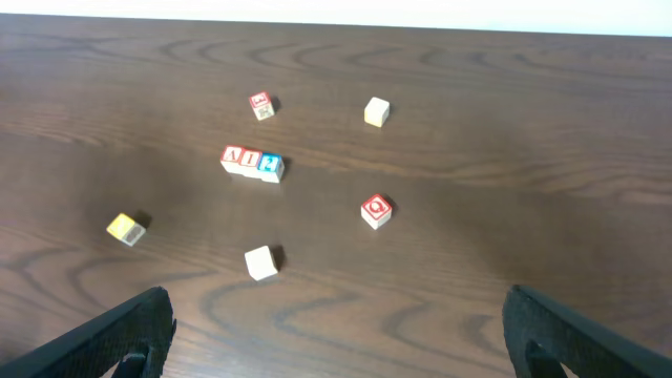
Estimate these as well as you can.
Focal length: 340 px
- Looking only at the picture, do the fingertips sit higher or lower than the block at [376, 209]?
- In the picture, the fingertips appear lower than the block at [376, 209].
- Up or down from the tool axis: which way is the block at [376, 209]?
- It's down.
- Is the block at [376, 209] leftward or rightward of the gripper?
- That's right.
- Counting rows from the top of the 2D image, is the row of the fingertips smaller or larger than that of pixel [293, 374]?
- The row number is smaller for the fingertips.
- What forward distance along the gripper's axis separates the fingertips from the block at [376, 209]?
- About 0.330 m.
